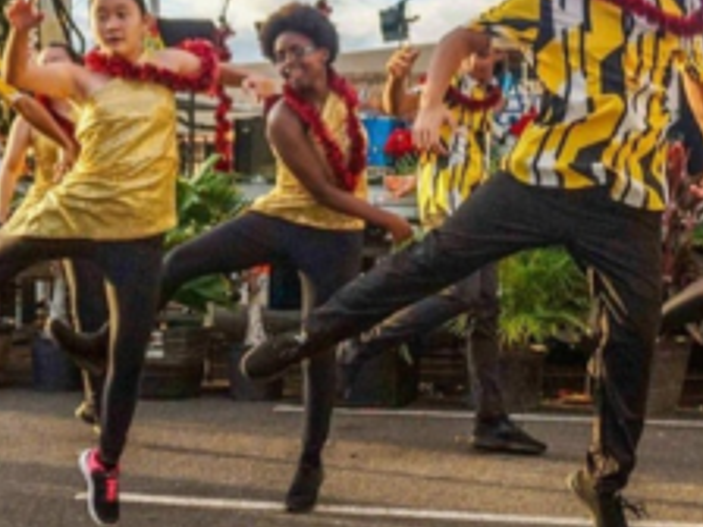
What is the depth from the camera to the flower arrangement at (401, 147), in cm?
669.3
